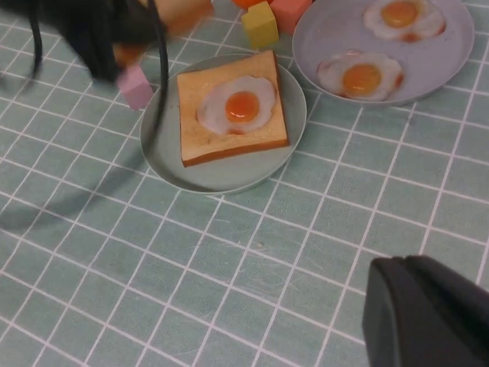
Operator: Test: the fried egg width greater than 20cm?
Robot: Nope
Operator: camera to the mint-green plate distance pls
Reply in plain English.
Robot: Close to 55.9cm.
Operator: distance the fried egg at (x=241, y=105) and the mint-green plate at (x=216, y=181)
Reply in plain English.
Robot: About 8.8cm.
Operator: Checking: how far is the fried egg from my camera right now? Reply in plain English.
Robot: That's 56.1cm.
